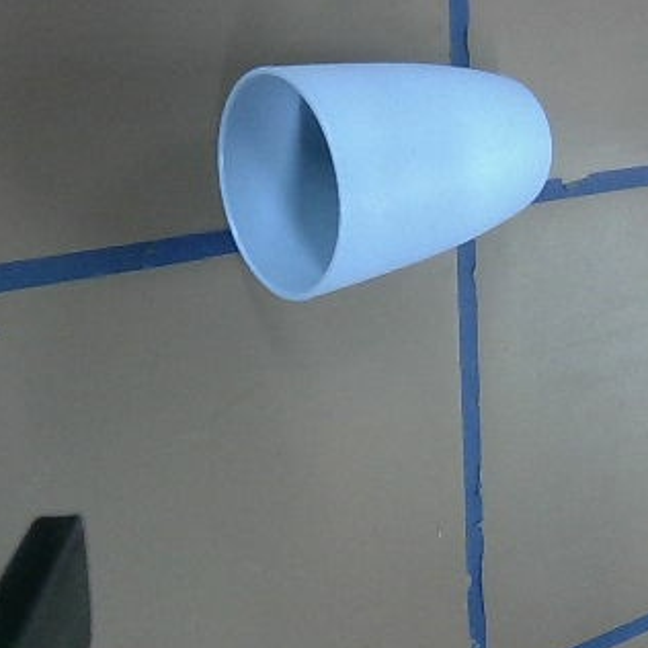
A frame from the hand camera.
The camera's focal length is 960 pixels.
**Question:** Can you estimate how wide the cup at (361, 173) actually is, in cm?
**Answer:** ~7.1 cm

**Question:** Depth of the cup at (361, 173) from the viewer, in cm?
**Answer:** ~29.5 cm

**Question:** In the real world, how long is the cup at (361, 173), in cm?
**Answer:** ~11.9 cm

